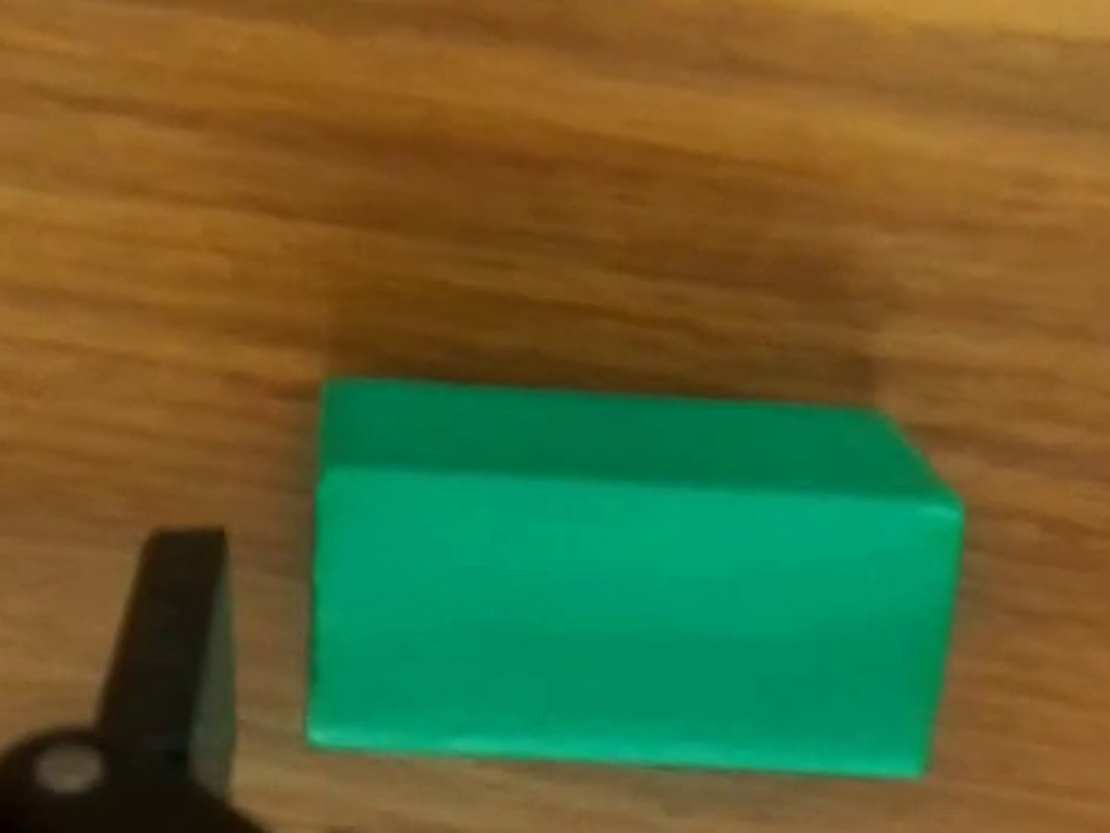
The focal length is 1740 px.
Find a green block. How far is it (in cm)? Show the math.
Position in the image: (640, 576)
Endpoints: (316, 562), (952, 596)
Size in the image = √((952 − 316)² + (596 − 562)²) = 637 px
Actual size ≈ 5.8 cm
Depth = focal length × actual size / size in the image = 1740 × 5.8 / 637 = 15.8 cm
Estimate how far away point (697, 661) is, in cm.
15.9
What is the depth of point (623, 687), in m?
0.16
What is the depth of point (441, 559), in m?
0.16
